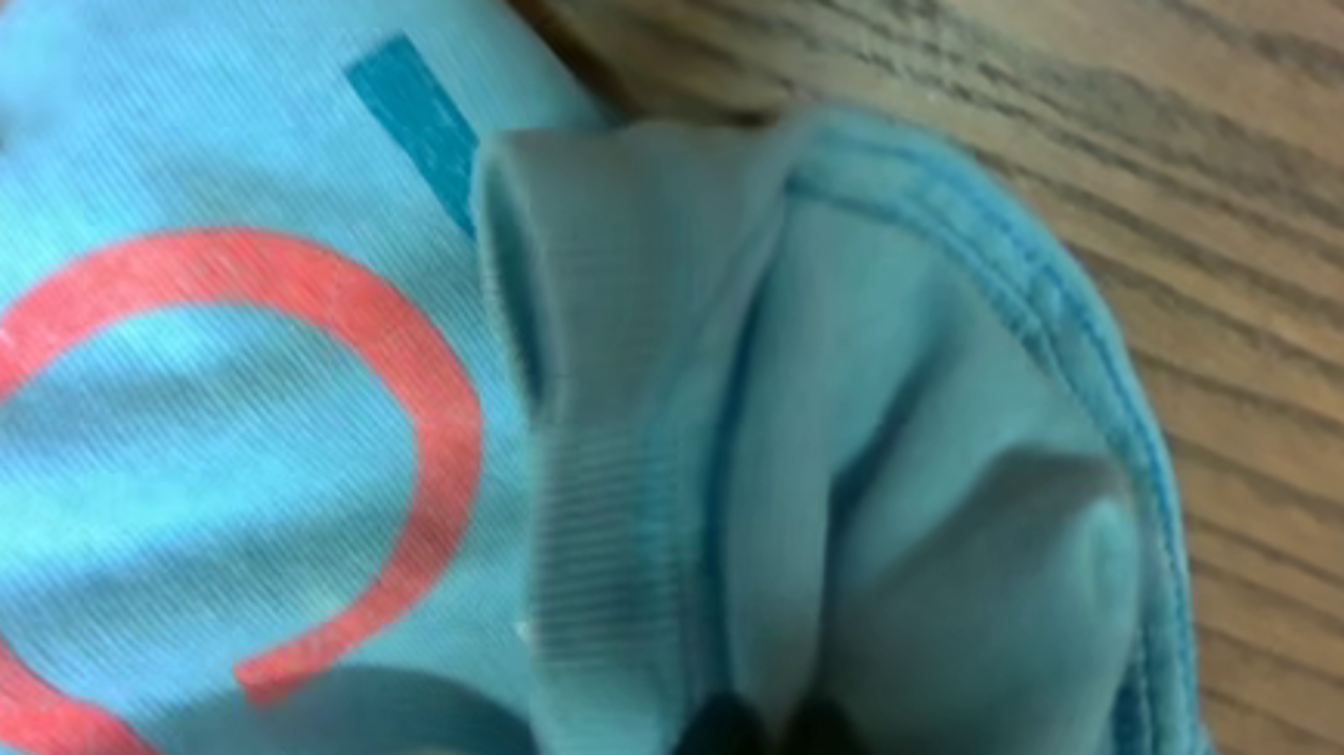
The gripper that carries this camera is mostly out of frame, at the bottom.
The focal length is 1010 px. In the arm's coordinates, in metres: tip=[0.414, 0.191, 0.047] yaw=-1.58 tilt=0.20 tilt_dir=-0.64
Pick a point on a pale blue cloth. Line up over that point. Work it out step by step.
Pale blue cloth: pixel (720, 357)
Where the gripper would land: (725, 521)
Gap right in the image ≈ -0.003 m
Gap up in the image ≈ 0.034 m
Image right, in the arm's axes = (cos(yaw), sin(yaw)) = (cos(-1.58), sin(-1.58)) = (-0.009, -1.000)
Image up, in the arm's axes = (-sin(yaw), cos(yaw)) = (1.000, -0.009)
Move = gap right × image right + gap up × image up = -0.003 × (-0.009, -1.000) + 0.034 × (1.000, -0.009) = (0.034, 0.003) m
Goal = tip + move = (0.414, 0.191) + (0.034, 0.003) = (0.448, 0.194) m
Length of the move = √(0.034² + 0.003²) = 0.034 m
Lined up to begin with (within 0.02 m)? 0.034 ≥ 0.02, so no
